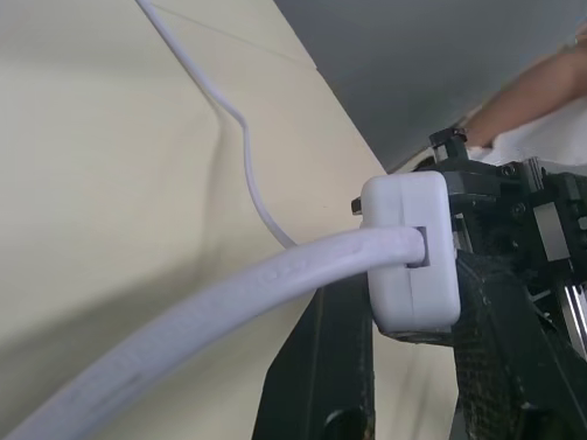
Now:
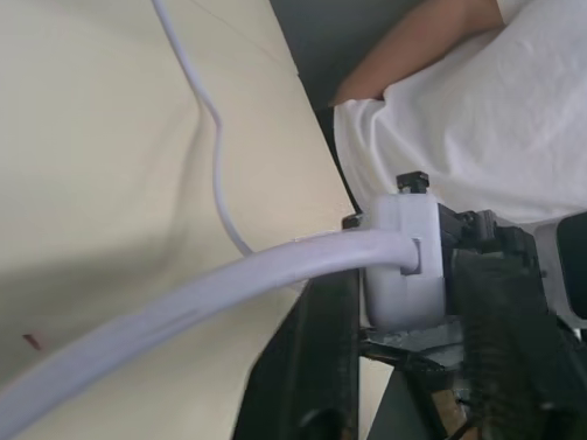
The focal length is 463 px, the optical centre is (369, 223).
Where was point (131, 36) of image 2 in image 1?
[137, 59]
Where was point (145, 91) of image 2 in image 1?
[160, 110]
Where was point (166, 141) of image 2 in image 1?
[190, 155]
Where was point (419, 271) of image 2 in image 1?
moved
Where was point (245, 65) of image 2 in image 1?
[261, 62]
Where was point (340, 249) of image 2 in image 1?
moved
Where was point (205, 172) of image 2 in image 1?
[235, 177]
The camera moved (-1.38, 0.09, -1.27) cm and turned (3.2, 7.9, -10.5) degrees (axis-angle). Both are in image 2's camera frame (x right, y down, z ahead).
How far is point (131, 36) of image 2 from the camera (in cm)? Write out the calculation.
In image 1: (137, 59)
Lens distortion: small
Without the rotation = (137, 59) rotated by (-3.2, -7.9, 10.5) degrees = (92, 29)
Disparity in x = 92 - 131 = -39 px
Pixels from centre = 92 - 369 = -277 px
Depth = (focal length * move right - pixels from centre * move ahead) / disparity = (463 * (-1.38) - (-277) * (-1.27)) / (-39) = (-638.94 - 351.79) / (-39) = -990.73 / (-39) = 25.4 cm
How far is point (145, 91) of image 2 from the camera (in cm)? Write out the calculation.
In image 1: (160, 110)
Lens distortion: small
Without the rotation = (160, 110) rotated by (-3.2, -7.9, 10.5) degrees = (106, 86)
Disparity in x = 106 - 145 = -39 px
Pixels from centre = 106 - 369 = -263 px
Depth = (focal length * move right - pixels from centre * move ahead) / disparity = (463 * (-1.38) - (-263) * (-1.27)) / (-39) = (-638.94 - 334.01) / (-39) = -972.95 / (-39) = 24.9 cm
